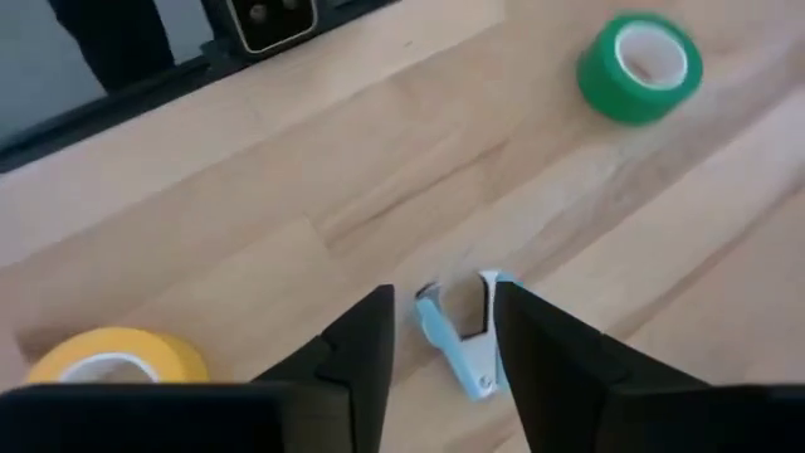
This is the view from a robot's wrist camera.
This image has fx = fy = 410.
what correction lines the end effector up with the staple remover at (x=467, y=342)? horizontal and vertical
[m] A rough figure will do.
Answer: Right 0.02 m; down 0.06 m
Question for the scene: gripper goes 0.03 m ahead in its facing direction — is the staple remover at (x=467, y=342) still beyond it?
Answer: Yep
